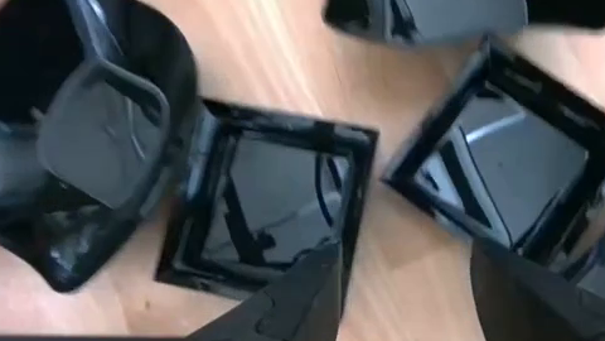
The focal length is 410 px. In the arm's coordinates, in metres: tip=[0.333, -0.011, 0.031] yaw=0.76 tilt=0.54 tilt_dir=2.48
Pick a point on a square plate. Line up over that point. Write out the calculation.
Square plate: pixel (267, 212)
Going straight down, the gripper lands at: (402, 254)
Error right in the picture ≈ -0.048 m
Error up in the picture ≈ 0.014 m
Picture right, in the arm's axes = (cos(yaw), sin(yaw)) = (cos(0.76), sin(0.76)) = (0.725, 0.689)
Picture up, in the arm's axes = (-sin(yaw), cos(yaw)) = (-0.689, 0.725)
Move = error right · picture right + error up · picture up = -0.048 · (0.725, 0.689) + 0.014 · (-0.689, 0.725) = (-0.044, -0.023) m
Goal = tip + move = (0.333, -0.011) + (-0.044, -0.023) = (0.289, -0.034) m
Length of the move = √((-0.044)² + (-0.023)²) = 0.050 m
Lined up before moving (within 0.02 m)? 0.050 ≥ 0.02, so no
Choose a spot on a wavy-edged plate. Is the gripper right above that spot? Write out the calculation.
Wavy-edged plate: pixel (72, 133)
Going straight down, the gripper lands at: (402, 254)
Error right in the picture ≈ -0.103 m
Error up in the picture ≈ 0.036 m
Picture right, in the arm's axes = (cos(yaw), sin(yaw)) = (cos(0.76), sin(0.76)) = (0.725, 0.689)
Picture up, in the arm's axes = (-sin(yaw), cos(yaw)) = (-0.689, 0.725)
Move = error right · picture right + error up · picture up = -0.103 · (0.725, 0.689) + 0.036 · (-0.689, 0.725) = (-0.099, -0.045) m
Goal = tip + move = (0.333, -0.011) + (-0.099, -0.045) = (0.234, -0.056) m
Length of the move = √((-0.099)² + (-0.045)²) = 0.109 m
Lined up (within 0.02 m)? 0.109 ≥ 0.02, so no
